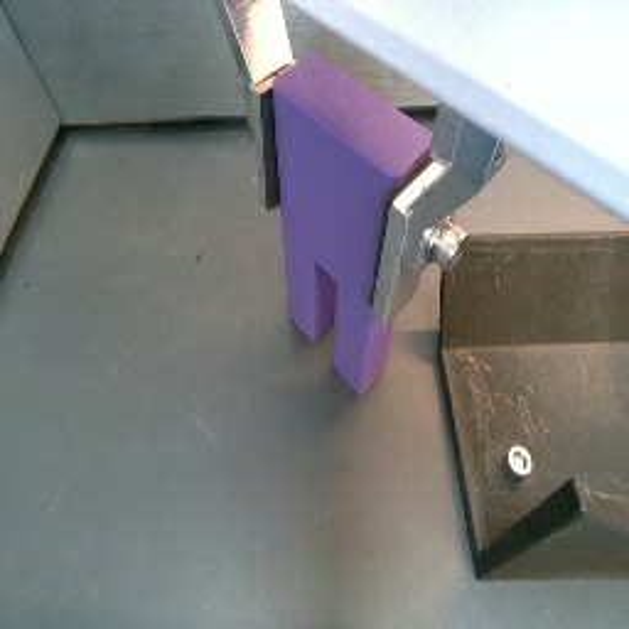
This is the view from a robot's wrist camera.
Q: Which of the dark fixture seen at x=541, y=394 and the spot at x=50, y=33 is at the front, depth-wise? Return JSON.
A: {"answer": "dark fixture seen at x=541, y=394"}
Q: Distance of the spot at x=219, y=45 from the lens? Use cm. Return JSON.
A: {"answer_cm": 26.8}
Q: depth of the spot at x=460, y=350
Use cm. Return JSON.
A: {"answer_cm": 18.8}
